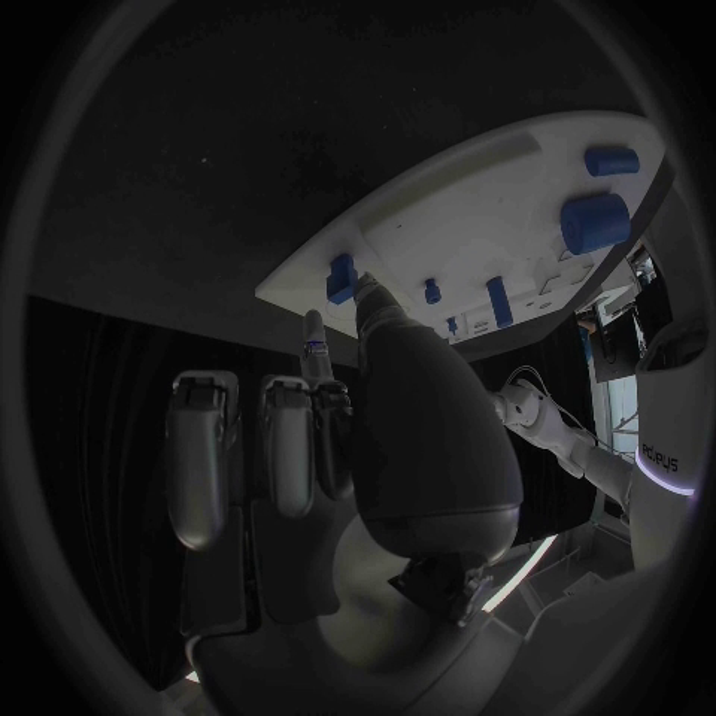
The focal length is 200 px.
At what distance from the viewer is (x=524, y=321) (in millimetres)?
329

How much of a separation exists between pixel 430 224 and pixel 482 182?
0.04 m

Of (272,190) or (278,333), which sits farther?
(278,333)

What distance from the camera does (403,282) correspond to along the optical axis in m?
0.16

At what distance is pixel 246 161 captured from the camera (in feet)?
0.24

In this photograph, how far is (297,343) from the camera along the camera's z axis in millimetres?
313

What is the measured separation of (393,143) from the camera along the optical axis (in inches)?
3.07

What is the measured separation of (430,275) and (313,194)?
101mm

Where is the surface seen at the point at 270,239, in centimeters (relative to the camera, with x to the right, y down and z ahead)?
(-5.8, -6.7, 12.4)

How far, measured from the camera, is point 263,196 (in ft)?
0.31

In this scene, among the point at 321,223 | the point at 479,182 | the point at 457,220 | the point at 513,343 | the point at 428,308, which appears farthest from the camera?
the point at 513,343

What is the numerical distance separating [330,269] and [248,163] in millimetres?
89

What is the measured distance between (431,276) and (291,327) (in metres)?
0.18

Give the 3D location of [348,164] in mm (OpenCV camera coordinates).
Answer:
(-3, -82, 88)

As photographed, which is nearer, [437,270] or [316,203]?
[316,203]

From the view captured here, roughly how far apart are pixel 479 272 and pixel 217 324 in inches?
11.30

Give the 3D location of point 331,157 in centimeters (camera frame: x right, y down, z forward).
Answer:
(-1.1, -8.2, 8.3)

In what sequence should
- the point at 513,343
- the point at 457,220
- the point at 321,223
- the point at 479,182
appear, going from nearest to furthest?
the point at 479,182 < the point at 457,220 < the point at 321,223 < the point at 513,343

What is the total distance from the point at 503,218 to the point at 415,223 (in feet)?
0.20

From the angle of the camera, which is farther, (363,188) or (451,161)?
(363,188)

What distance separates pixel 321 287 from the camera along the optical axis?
0.17 m

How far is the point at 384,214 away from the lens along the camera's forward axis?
10.0 centimetres

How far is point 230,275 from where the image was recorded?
14.7 cm
